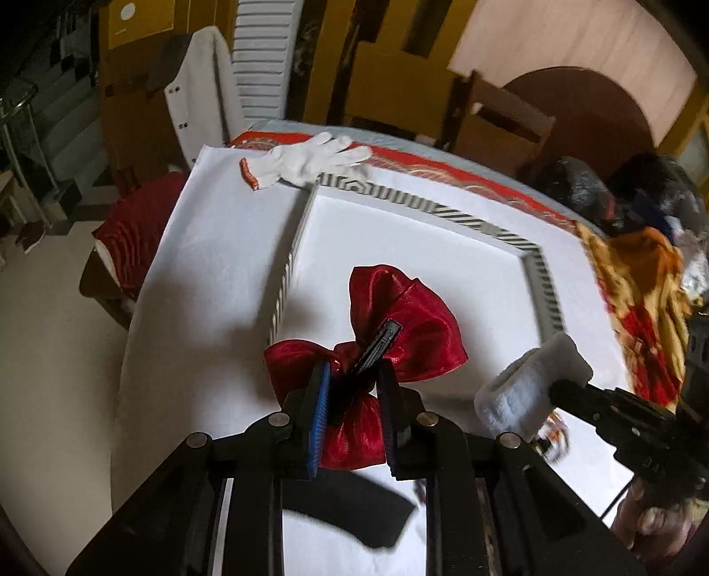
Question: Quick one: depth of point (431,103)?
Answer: 68.8 cm

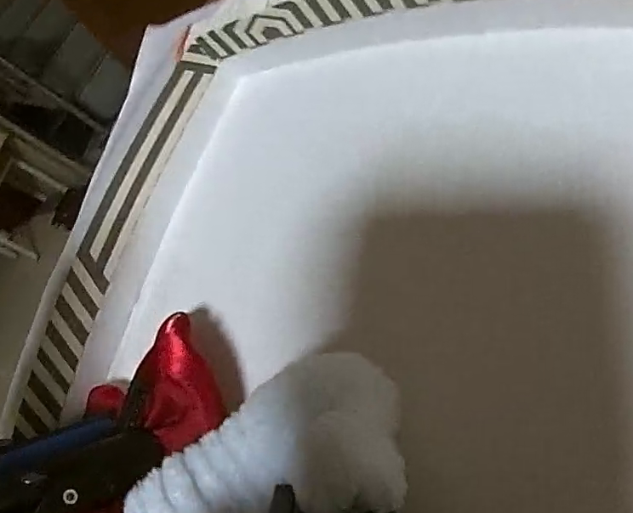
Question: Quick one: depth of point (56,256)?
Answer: 225.0 cm

